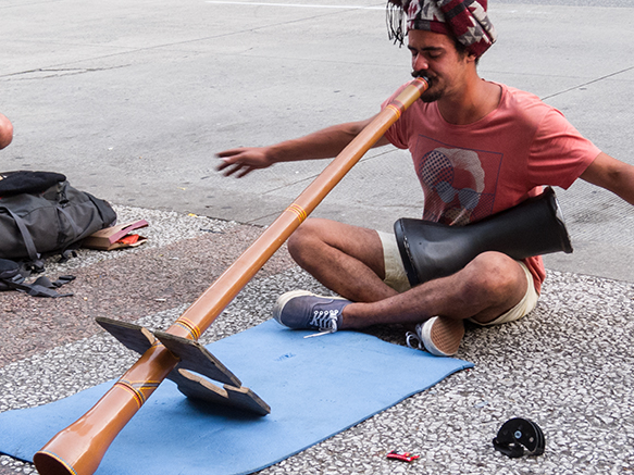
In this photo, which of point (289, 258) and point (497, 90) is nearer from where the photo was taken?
point (497, 90)

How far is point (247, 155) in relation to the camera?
374 centimetres

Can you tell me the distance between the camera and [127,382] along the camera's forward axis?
2.73 meters

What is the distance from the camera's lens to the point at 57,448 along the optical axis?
8.46 ft

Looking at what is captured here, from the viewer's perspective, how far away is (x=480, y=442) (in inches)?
113

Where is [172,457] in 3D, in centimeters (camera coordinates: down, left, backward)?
(57, 38, -278)

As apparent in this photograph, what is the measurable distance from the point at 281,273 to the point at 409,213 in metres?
0.93

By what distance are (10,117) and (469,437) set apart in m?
5.44

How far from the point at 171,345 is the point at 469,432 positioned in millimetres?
861

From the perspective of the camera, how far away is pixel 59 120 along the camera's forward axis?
7366 millimetres

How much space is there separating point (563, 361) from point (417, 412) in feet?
1.97

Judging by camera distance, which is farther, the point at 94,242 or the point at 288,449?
the point at 94,242

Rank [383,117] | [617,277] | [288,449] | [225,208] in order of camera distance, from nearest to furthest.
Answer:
1. [288,449]
2. [383,117]
3. [617,277]
4. [225,208]

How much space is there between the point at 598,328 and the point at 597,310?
183mm

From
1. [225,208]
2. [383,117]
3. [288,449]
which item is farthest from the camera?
[225,208]

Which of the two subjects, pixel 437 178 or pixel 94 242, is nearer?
pixel 437 178

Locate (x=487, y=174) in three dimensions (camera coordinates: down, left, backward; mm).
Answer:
(-205, -554, -3425)

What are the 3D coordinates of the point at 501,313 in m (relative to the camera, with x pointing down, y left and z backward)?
(0.26, -0.62, -3.55)

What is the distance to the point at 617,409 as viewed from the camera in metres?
3.02

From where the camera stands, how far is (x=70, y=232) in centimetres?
448

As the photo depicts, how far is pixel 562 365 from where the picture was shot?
3.34 meters

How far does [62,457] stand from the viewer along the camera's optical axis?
256cm

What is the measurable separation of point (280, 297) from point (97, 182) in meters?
2.39
